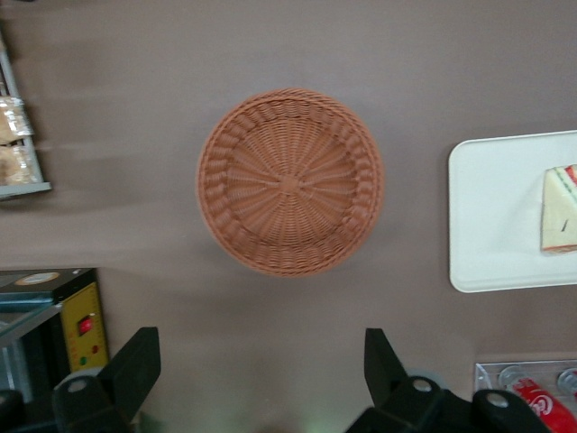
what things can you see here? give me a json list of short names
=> ["round woven basket", "rectangular tray", "wedge-shaped sandwich", "clear-wrapped packages on a rack", "machine with a red switch", "red bottle", "black gripper fingers"]
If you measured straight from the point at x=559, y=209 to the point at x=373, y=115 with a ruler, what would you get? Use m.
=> 0.355
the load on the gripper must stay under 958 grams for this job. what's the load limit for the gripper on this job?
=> the load has to stay under 958 grams.
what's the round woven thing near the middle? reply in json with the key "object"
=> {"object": "wicker basket"}
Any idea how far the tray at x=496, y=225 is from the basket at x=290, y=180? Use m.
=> 0.363
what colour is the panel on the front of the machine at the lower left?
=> yellow
